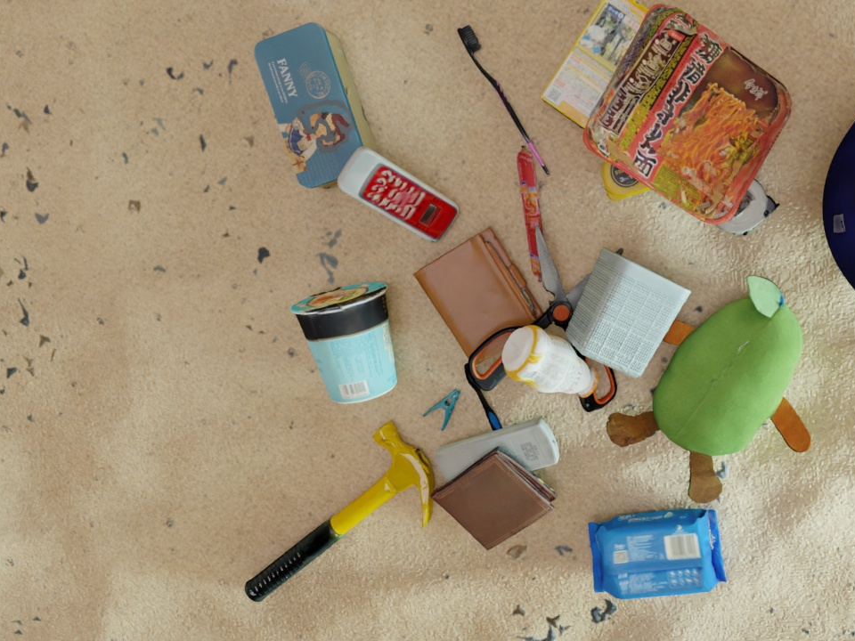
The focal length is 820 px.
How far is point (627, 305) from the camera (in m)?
0.840
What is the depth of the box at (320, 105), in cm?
92.0
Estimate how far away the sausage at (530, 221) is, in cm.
92.9
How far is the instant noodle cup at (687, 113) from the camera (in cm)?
84.1
